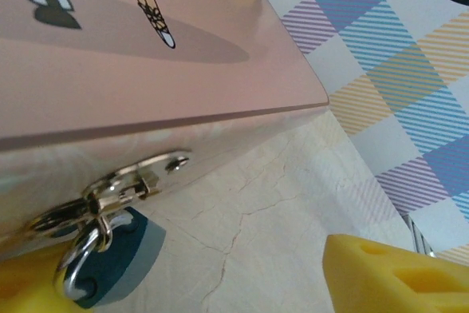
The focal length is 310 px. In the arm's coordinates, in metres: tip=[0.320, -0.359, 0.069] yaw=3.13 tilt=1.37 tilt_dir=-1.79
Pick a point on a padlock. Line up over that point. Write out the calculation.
Padlock: pixel (111, 265)
Where the gripper would land: (118, 296)
Offset right in the image ~ -0.024 m
Offset up in the image ~ -0.008 m, ignoring height (the point only appears above the landing spot because of the viewpoint)
Image right, in the arm's axes = (cos(yaw), sin(yaw)) = (cos(3.13), sin(3.13)) = (-1.000, 0.012)
Image up, in the arm's axes = (-sin(yaw), cos(yaw)) = (-0.012, -1.000)
Move = offset right * image right + offset up * image up = -0.024 * (-1.000, 0.012) + (-0.008) * (-0.012, -1.000) = (0.024, 0.008) m
Goal = tip + move = (0.320, -0.359) + (0.024, 0.008) = (0.344, -0.351) m
Length of the move = sqrt(0.024**2 + 0.008**2) = 0.025 m
Lined up before the move (within 0.02 m)? 0.025 >= 0.02, so no
